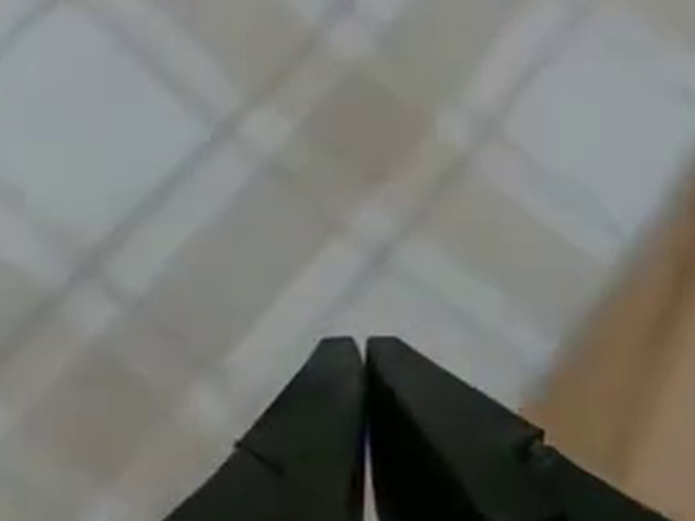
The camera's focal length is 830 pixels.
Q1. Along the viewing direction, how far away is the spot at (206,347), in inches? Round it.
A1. 7

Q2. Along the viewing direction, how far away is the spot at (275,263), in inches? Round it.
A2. 7

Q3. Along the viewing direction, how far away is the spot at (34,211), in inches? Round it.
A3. 6

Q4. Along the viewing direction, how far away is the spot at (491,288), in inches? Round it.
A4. 7

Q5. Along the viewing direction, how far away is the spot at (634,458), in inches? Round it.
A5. 8

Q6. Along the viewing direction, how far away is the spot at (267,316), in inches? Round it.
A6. 7

